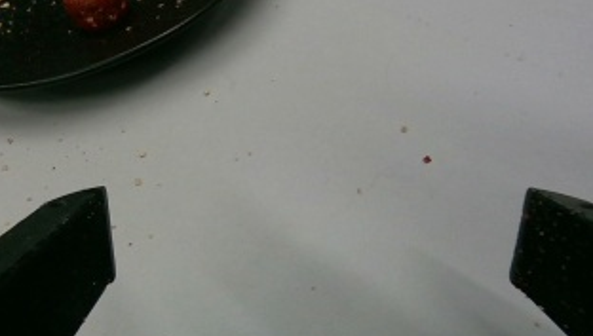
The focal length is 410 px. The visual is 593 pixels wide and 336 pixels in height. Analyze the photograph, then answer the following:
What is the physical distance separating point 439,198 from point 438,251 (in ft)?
0.061

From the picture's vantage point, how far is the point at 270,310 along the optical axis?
4.84 inches

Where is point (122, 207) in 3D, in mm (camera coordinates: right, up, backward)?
(-65, -15, -151)

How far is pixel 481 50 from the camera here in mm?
172

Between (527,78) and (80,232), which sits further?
(527,78)

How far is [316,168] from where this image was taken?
0.492ft

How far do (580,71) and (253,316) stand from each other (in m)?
0.148

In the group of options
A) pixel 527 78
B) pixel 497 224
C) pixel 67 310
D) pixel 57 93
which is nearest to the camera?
pixel 67 310

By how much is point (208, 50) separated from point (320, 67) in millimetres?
58

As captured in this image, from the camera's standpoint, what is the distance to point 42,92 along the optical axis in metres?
0.197

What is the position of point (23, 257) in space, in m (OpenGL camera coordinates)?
(-0.041, -0.013, -0.060)

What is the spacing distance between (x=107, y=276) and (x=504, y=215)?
0.114 m

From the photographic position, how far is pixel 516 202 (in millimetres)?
133

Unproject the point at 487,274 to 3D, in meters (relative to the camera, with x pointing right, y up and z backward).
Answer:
(0.054, -0.030, -0.121)

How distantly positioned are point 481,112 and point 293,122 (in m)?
0.069

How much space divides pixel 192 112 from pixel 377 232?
93 mm

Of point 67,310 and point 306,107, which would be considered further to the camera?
point 306,107

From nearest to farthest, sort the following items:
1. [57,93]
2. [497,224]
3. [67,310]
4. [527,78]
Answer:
[67,310]
[497,224]
[527,78]
[57,93]

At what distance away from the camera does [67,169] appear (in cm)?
16.5

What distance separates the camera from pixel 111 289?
132mm

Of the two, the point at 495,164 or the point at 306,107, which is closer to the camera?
the point at 495,164

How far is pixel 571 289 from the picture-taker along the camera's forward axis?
7.9 cm

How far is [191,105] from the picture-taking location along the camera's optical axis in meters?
0.177
